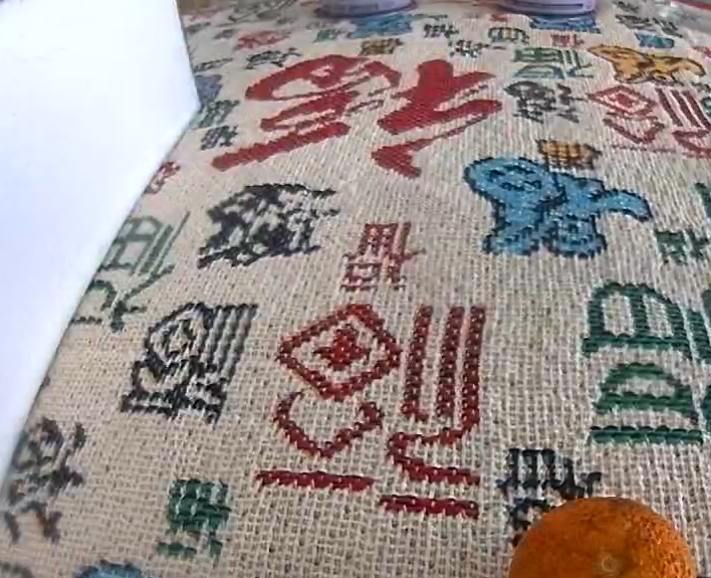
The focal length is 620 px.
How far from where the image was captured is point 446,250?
17.7 cm

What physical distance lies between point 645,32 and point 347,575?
333 mm

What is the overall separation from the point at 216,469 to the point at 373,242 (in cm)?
8.3

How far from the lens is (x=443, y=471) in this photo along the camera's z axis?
0.402 feet

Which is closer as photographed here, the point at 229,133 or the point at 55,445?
the point at 55,445

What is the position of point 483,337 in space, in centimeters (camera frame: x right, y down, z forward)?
(3.1, 1.2, 14.9)

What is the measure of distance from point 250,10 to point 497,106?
0.269 metres

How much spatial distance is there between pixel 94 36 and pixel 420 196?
12.9cm

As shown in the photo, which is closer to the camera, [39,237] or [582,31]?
[39,237]

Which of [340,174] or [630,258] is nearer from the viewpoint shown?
[630,258]

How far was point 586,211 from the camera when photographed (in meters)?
0.182

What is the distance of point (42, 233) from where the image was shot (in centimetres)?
17.0

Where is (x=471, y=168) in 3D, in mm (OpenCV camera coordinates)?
(38, -42, 209)

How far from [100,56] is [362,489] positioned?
17.4 cm

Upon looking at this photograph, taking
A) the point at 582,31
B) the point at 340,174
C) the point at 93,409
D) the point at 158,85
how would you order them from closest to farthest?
1. the point at 93,409
2. the point at 340,174
3. the point at 158,85
4. the point at 582,31

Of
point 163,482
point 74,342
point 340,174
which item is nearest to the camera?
point 163,482

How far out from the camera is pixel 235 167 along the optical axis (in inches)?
9.24

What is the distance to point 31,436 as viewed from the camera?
0.497ft

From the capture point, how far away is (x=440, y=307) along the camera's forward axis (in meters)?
0.160

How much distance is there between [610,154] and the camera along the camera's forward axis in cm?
20.8

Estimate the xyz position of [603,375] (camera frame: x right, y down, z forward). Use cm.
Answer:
(5.7, 1.9, 13.5)

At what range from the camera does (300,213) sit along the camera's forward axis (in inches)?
7.95

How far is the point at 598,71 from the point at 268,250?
184 mm
